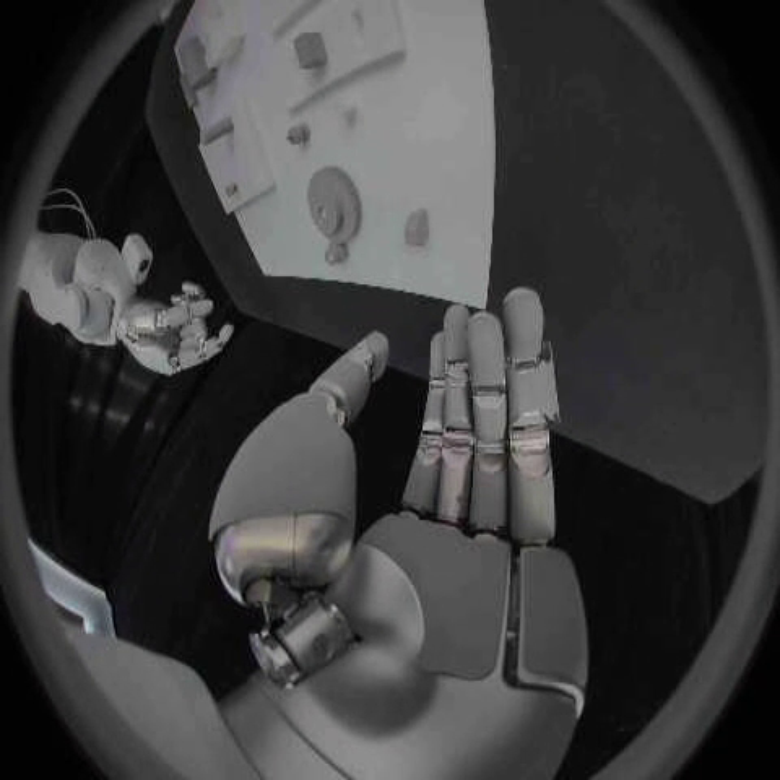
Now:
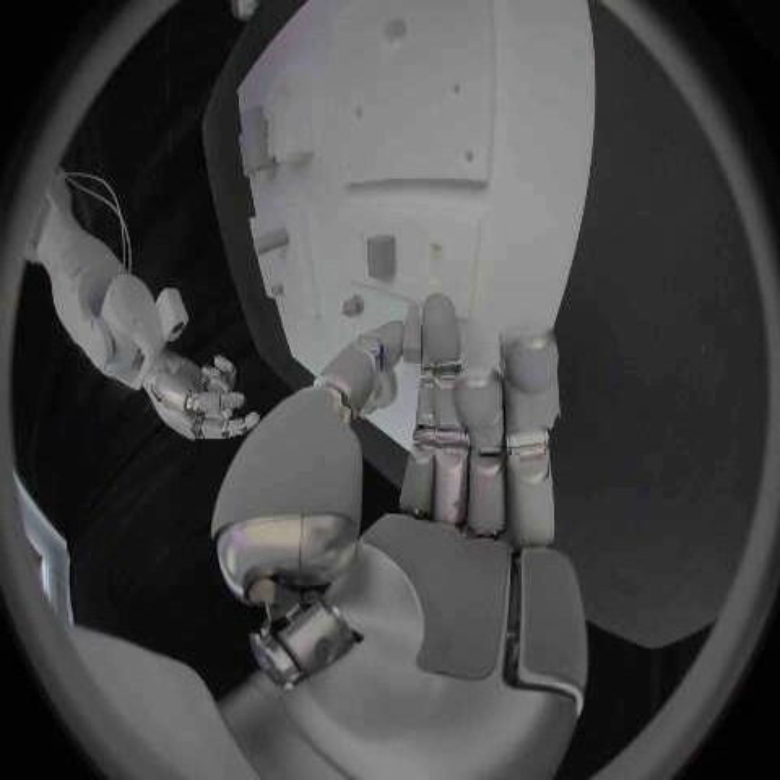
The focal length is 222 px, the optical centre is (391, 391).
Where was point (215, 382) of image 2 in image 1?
[180, 301]
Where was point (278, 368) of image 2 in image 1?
[256, 301]
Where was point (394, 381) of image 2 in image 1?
[353, 186]
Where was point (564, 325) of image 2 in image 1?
[501, 24]
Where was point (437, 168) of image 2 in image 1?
out of view
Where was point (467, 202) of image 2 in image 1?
out of view
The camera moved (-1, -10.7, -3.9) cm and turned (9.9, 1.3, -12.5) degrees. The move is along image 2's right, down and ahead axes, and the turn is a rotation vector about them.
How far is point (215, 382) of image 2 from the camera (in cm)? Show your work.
In image 1: (180, 301)
Lens distortion: too large to triangulate
Estimated depth ~ 25.4 cm
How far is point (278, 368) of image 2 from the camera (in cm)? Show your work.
In image 1: (256, 301)
Lens distortion: too large to triangulate
Estimated depth ~ 50.1 cm
